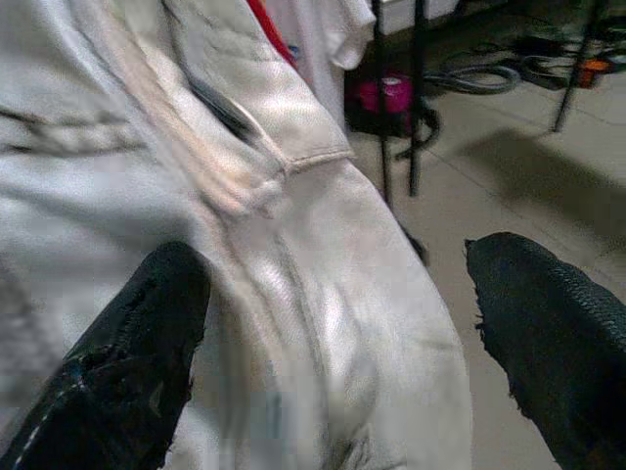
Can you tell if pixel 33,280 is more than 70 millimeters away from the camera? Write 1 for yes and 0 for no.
1
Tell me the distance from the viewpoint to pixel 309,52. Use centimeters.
72.2 centimeters or so.
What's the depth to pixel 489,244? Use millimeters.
Roughly 99 millimeters from the viewpoint.
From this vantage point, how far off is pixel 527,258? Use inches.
The depth is 3.3 inches.
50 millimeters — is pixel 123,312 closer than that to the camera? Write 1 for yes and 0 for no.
0
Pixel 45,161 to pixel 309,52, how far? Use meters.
Somewhere around 0.695 meters.
